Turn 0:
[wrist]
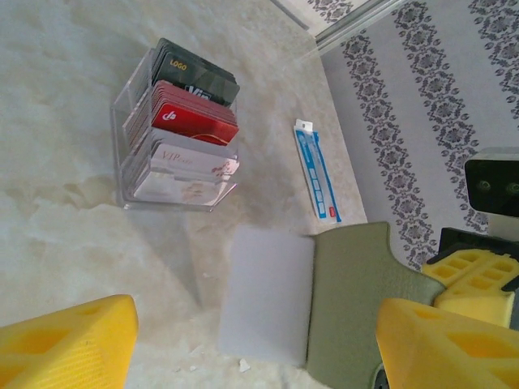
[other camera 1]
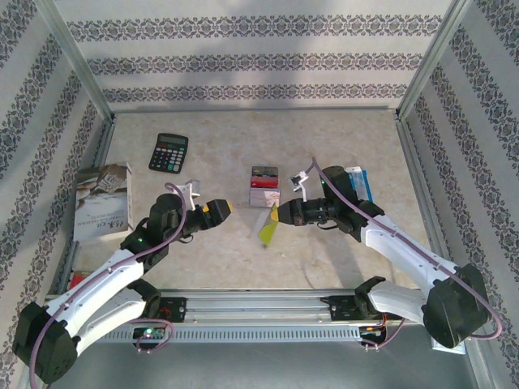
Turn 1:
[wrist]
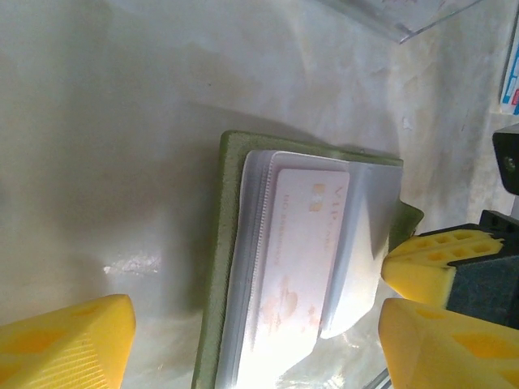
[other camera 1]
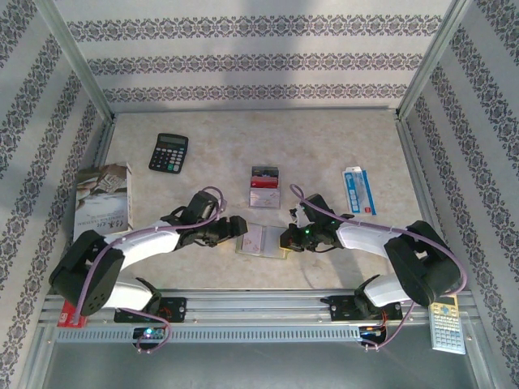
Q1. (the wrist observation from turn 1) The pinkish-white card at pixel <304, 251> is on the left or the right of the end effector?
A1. right

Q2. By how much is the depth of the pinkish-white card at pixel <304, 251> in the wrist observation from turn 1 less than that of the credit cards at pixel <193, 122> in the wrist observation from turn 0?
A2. 0.137 m

